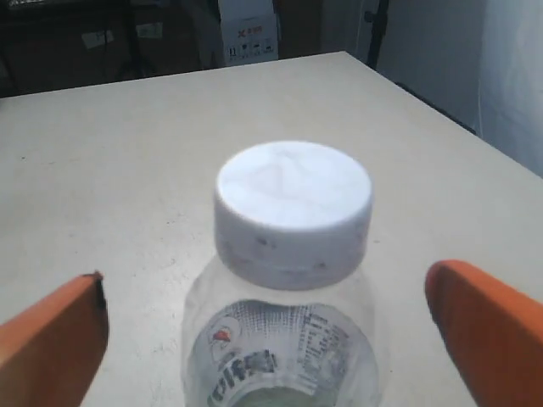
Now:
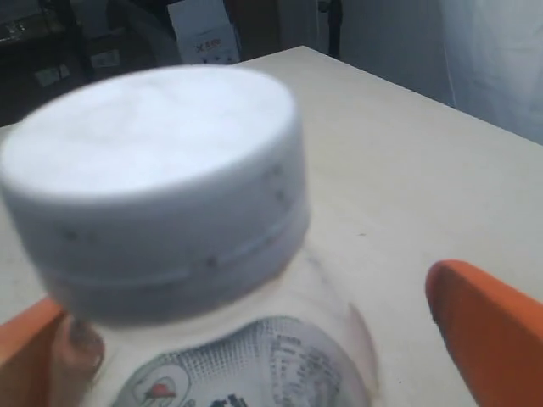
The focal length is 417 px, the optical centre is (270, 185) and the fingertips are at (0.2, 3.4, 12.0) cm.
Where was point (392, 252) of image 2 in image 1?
[399, 259]
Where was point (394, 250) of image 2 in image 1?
[400, 258]
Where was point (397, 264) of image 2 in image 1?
[401, 270]
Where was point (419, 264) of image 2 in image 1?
[420, 268]
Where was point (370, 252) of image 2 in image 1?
[379, 256]
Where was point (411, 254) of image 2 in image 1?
[415, 263]
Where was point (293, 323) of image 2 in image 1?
[329, 309]
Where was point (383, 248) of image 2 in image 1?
[392, 255]
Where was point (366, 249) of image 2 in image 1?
[376, 254]
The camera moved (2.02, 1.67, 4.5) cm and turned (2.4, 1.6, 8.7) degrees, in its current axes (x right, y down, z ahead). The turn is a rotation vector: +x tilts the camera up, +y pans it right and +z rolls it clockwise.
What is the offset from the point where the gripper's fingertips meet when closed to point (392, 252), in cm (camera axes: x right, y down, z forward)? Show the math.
Match in image 1: (399, 259)
Lens distortion: small
With the camera's turn undone = (399, 259) rotated by (-2.4, -1.6, -8.7) degrees = (398, 257)
Shift in x = 398 - 392 = 6 px, too small to triangulate
Depth: about 34.8 cm
Right of the camera = (x - centre x) * depth / focal length = (392 - 270) * 34.8 / 417 = 10.2 cm
Down from the camera = (y - centre y) * depth / focal length = (252 - 185) * 34.8 / 417 = 5.6 cm
From the fingertips = (right, down, depth) - fingertips = (10.2, 5.6, 34.8) - (0.2, 3.4, 12.0) = (10.0, 2.2, 22.8) cm
Between the fingers? no
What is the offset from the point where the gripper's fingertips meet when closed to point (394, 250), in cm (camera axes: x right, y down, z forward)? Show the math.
Match in image 1: (400, 258)
Lens distortion: small
With the camera's turn undone = (400, 258) rotated by (-2.4, -1.6, -8.7) degrees = (399, 256)
Shift in y = 256 - 250 = 6 px, too small to triangulate
Depth: about 35.0 cm
Right of the camera = (x - centre x) * depth / focal length = (394 - 270) * 35.0 / 417 = 10.4 cm
Down from the camera = (y - centre y) * depth / focal length = (250 - 185) * 35.0 / 417 = 5.5 cm
From the fingertips = (right, down, depth) - fingertips = (10.4, 5.5, 35.0) - (0.2, 3.4, 12.0) = (10.2, 2.1, 23.0) cm
Between the fingers? no
